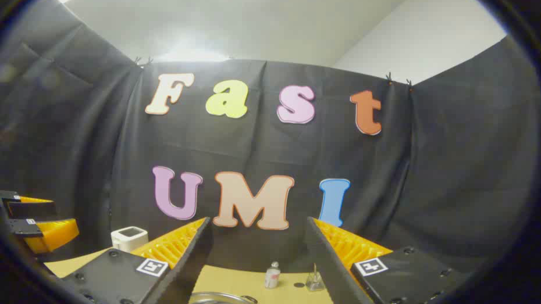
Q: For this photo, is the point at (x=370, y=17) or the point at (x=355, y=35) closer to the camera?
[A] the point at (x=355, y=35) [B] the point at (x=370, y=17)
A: [B] the point at (x=370, y=17)
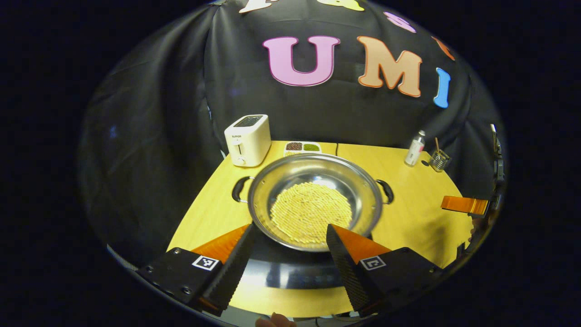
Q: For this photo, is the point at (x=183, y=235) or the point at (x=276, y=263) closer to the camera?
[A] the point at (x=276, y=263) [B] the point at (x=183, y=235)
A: [A] the point at (x=276, y=263)
